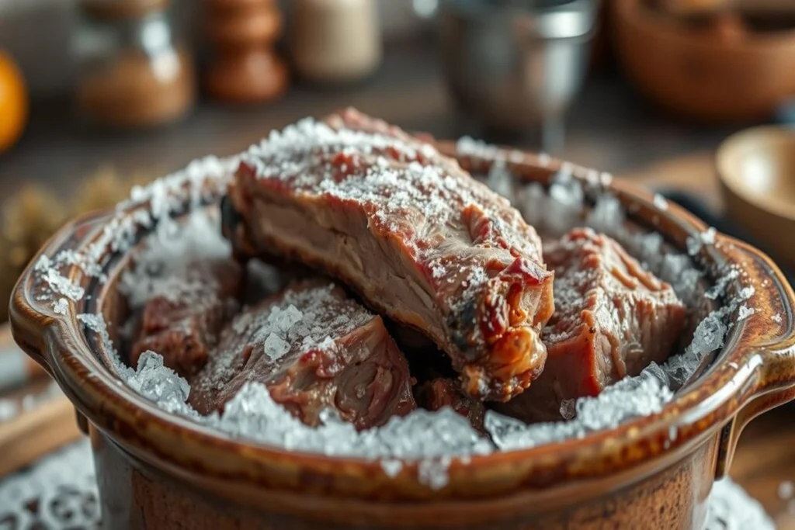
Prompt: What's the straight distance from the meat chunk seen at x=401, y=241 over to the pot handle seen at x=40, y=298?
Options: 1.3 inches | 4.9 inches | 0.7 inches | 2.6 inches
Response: 4.9 inches

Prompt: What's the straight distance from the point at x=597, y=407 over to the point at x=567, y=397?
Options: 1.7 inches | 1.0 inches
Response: 1.7 inches

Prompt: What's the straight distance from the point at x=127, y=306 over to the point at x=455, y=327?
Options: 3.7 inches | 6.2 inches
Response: 6.2 inches

